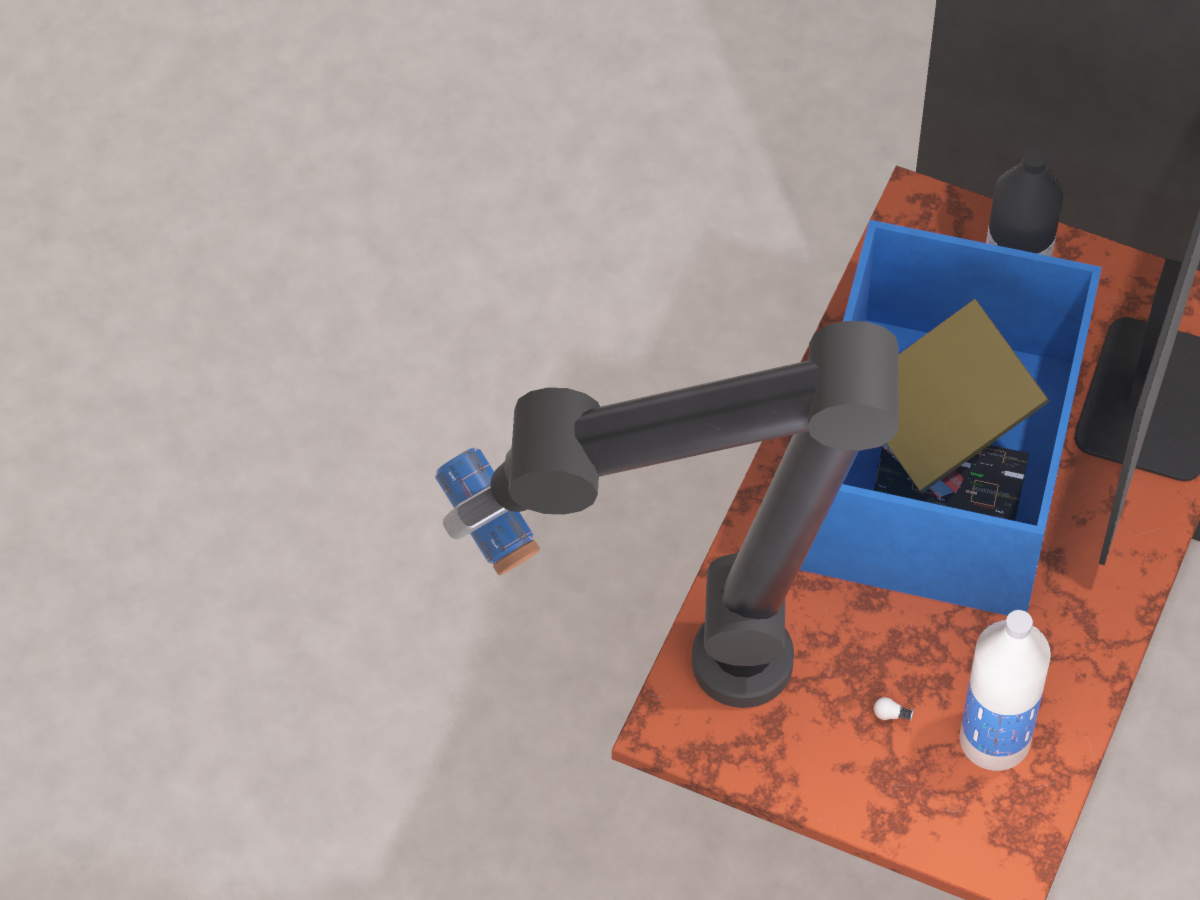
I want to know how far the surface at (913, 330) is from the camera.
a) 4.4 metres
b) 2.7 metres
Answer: a)
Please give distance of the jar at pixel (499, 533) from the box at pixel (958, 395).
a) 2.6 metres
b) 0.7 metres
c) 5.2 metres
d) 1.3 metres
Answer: b)
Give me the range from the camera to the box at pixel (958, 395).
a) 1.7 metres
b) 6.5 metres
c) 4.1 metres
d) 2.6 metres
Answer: c)
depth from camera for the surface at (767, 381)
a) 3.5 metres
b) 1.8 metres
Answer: a)
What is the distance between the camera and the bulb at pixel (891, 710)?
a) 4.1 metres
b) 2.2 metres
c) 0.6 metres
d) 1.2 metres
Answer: a)
